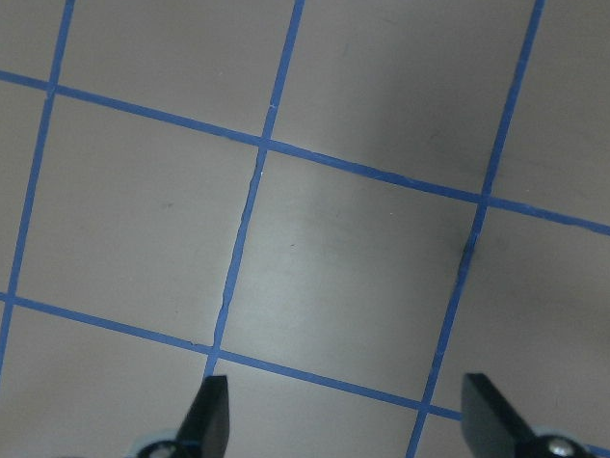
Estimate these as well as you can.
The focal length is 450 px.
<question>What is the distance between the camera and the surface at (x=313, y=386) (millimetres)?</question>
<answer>roughly 498 millimetres</answer>
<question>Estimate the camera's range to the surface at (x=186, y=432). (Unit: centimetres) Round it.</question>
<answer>roughly 11 centimetres</answer>
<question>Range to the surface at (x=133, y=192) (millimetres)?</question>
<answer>roughly 487 millimetres</answer>
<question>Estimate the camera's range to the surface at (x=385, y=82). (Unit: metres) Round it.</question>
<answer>roughly 0.47 metres</answer>
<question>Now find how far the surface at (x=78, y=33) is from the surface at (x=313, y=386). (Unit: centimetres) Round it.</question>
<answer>roughly 46 centimetres</answer>
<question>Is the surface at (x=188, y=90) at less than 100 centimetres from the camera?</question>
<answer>yes</answer>
